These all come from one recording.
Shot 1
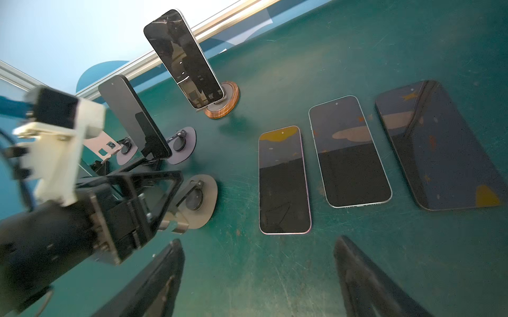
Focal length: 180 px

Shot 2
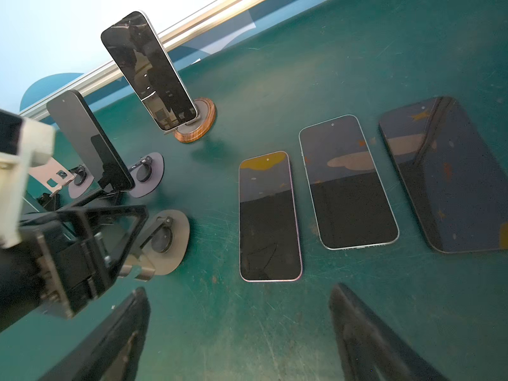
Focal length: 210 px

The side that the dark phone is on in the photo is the left.
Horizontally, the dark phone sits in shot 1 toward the left.
